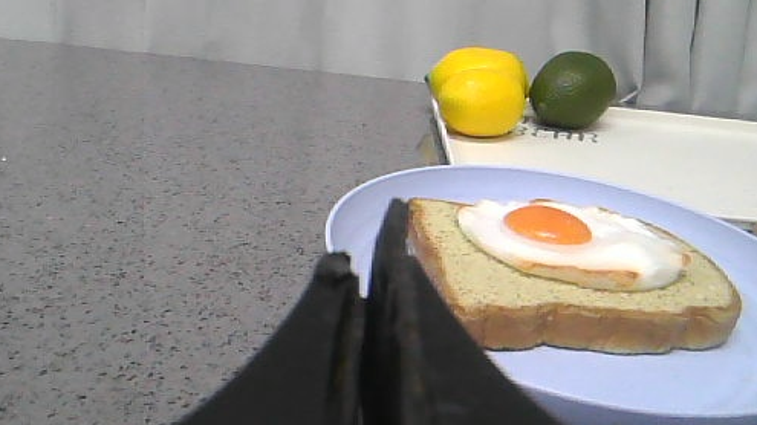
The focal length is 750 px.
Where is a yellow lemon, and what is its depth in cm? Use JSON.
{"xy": [470, 57], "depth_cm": 64.5}
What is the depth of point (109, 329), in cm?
29.8
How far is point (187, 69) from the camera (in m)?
0.728
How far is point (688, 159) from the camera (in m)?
0.613
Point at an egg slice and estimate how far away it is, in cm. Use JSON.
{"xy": [588, 246], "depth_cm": 33.6}
